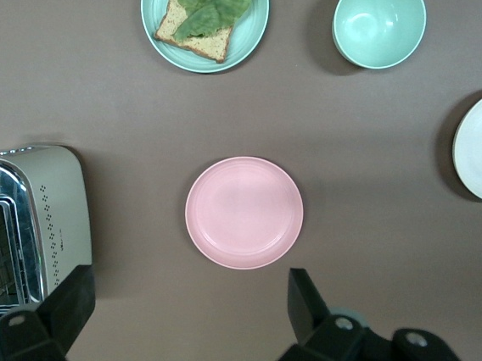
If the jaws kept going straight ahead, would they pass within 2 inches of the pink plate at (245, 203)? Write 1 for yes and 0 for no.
0
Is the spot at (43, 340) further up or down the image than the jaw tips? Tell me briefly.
The spot at (43, 340) is further down in the image.
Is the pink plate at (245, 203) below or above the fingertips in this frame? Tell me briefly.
The pink plate at (245, 203) appears above the fingertips in the frame.
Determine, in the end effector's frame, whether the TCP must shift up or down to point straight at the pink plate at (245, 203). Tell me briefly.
Move the gripper down.
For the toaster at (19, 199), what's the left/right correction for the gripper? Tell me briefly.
For the toaster: 9.1 inches left.
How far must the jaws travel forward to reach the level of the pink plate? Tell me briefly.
16.2 inches from the fingertips.
